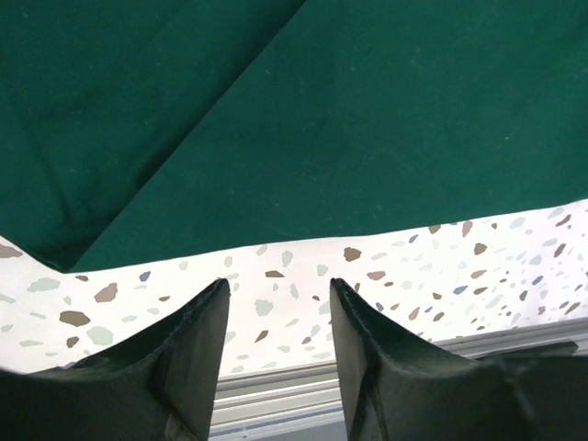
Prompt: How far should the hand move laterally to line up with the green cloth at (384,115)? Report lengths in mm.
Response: Something like 63 mm right.

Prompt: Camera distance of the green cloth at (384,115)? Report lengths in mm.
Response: 230 mm from the camera.

